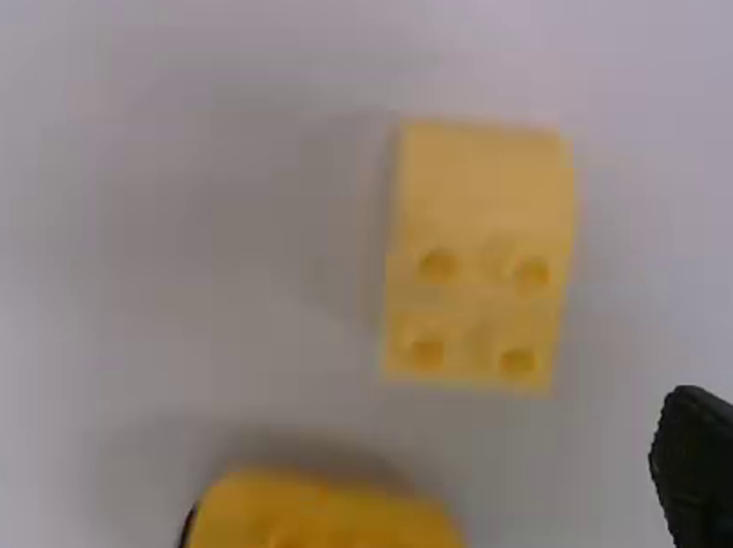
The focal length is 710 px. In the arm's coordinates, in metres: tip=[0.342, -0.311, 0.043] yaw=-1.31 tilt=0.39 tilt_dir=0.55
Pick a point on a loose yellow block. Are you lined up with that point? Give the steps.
Loose yellow block: at (478, 250)
Spot straight below the gripper: (352, 300)
Error right in the picture ~ 0.025 m
Error up in the picture ~ 0.016 m
Picture right, in the arm's axes = (cos(yaw), sin(yaw)) = (cos(-1.31), sin(-1.31)) = (0.258, -0.966)
Picture up, in the arm's axes = (-sin(yaw), cos(yaw)) = (0.966, 0.258)
Move = error right * picture right + error up * picture up = 0.025 * (0.258, -0.966) + 0.016 * (0.966, 0.258) = (0.022, -0.020) m
Target = tip + move = (0.342, -0.311) + (0.022, -0.020) = (0.364, -0.331) m
Distance to move = sqrt(0.022**2 + (-0.020)**2) = 0.030 m
Lined up (within 0.02 m)? 0.030 >= 0.02, so no
